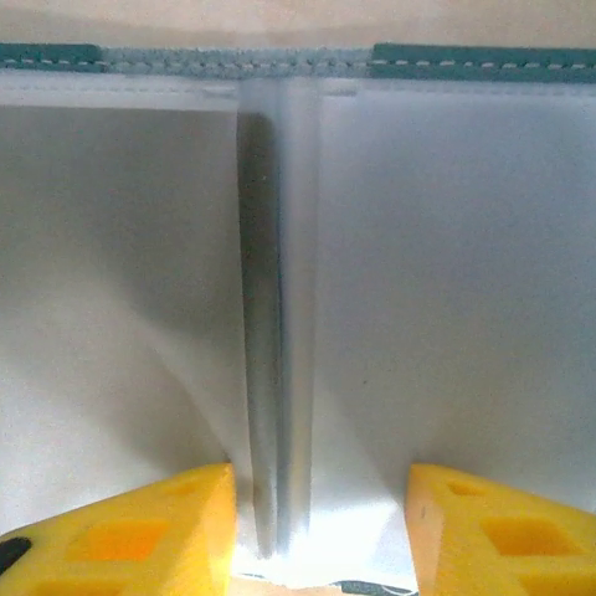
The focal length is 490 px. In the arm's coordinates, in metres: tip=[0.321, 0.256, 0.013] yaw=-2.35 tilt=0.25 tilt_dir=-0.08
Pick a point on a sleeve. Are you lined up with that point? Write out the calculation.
Sleeve: at (275, 312)
Spot straight below the gripper: (325, 487)
Error right in the image ≈ -0.008 m
Error up in the image ≈ 0.034 m
Image right, in the arm's axes = (cos(yaw), sin(yaw)) = (cos(-2.35), sin(-2.35)) = (-0.703, -0.711)
Image up, in the arm's axes = (-sin(yaw), cos(yaw)) = (0.711, -0.703)
Move = error right * image right + error up * image up = -0.008 * (-0.703, -0.711) + 0.034 * (0.711, -0.703) = (0.030, -0.018) m
Target = tip + move = (0.321, 0.256) + (0.030, -0.018) = (0.351, 0.238) m
Length of the move = sqrt(0.030^2 + (-0.018)^2) = 0.035 m
Lined up (within 0.02 m)? 0.035 >= 0.02, so no
